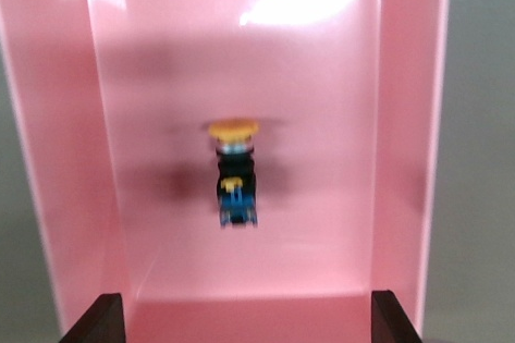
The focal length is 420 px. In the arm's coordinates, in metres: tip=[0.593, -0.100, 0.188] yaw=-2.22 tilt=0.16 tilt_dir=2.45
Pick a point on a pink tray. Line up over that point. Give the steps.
Pink tray: at (409, 101)
Going straight down, the gripper lands at: (261, 155)
Error right in the picture ≈ 0.100 m
Error up in the picture ≈ 0.053 m
Picture right, in the arm's axes = (cos(yaw), sin(yaw)) = (cos(-2.22), sin(-2.22)) = (-0.605, -0.797)
Picture up, in the arm's axes = (-sin(yaw), cos(yaw)) = (0.797, -0.605)
Move = error right × picture right + error up × picture up = 0.100 × (-0.605, -0.797) + 0.053 × (0.797, -0.605) = (-0.018, -0.112) m
Goal = tip + move = (0.593, -0.100) + (-0.018, -0.112) = (0.575, -0.212) m
Length of the move = √((-0.018)² + (-0.112)²) = 0.113 m
Lined up to begin with (within 0.02 m)? 0.113 ≥ 0.02, so no
